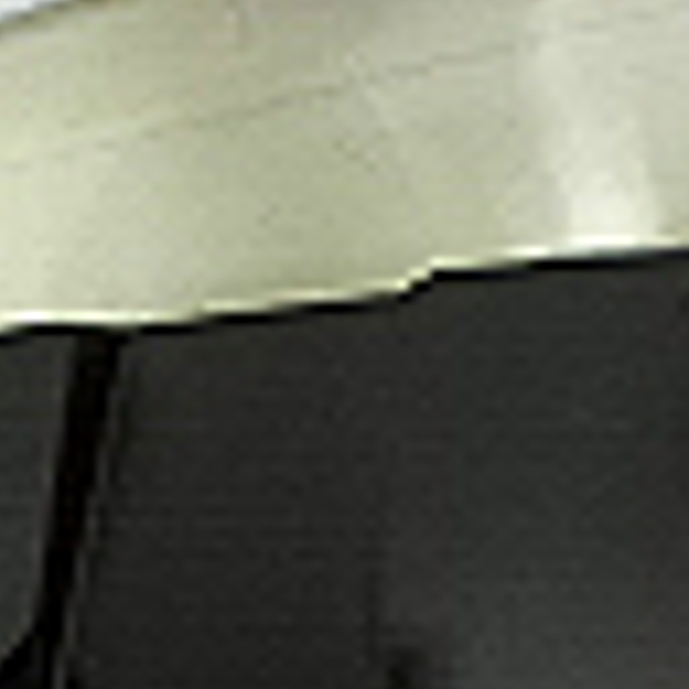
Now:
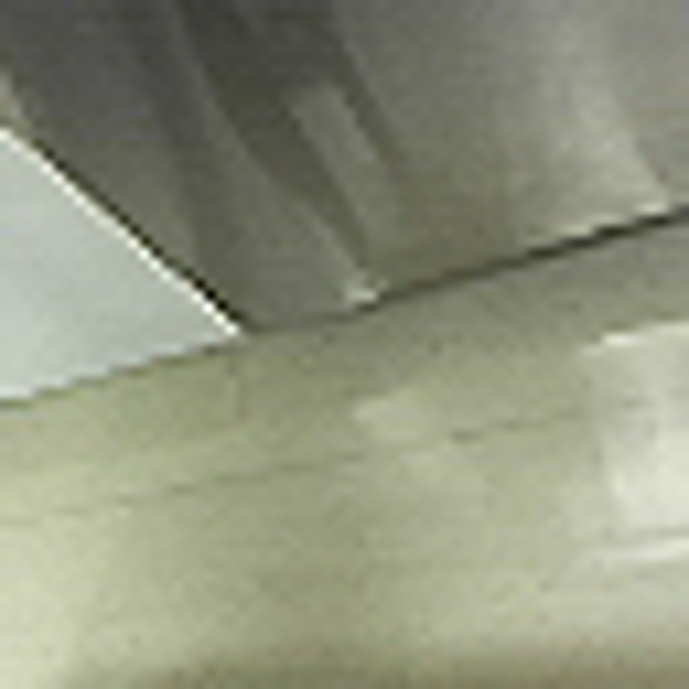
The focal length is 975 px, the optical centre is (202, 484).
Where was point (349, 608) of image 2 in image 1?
[353, 237]
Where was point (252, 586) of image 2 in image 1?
[248, 222]
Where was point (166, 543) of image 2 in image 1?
[154, 185]
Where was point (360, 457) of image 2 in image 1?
[371, 81]
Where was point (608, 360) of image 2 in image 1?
out of view
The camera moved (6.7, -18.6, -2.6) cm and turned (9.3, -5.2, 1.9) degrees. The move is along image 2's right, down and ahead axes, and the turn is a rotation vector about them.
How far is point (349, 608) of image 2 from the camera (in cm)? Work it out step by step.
Same point in image 1: (353, 237)
Lens distortion: small
Corrected for the turn = (353, 237) rotated by (-9.3, 5.2, -1.9) degrees = (434, 391)
Disparity in y = 391 − 608 = -217 px
Pixels from centre = 391 − 484 = -93 px
Depth = (focal length × move down − pixels from centre × move ahead) / disparity = (975 × (-18.6) − (-93) × (-2.6)) / (-217) = (-18135 − 241.8) / (-217) = -18376.8 / (-217) = 84.7 cm
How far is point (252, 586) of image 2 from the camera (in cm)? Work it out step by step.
Same point in image 1: (248, 222)
Lens distortion: small
Corrected for the turn = (248, 222) rotated by (-9.3, 5.2, -1.9) degrees = (329, 382)
Disparity in y = 382 − 586 = -204 px
Pixels from centre = 382 − 484 = -102 px
Depth = (focal length × move down − pixels from centre × move ahead) / disparity = (975 × (-18.6) − (-102) × (-2.6)) / (-204) = (-18135 − 265.2) / (-204) = -18400.2 / (-204) = 90.2 cm
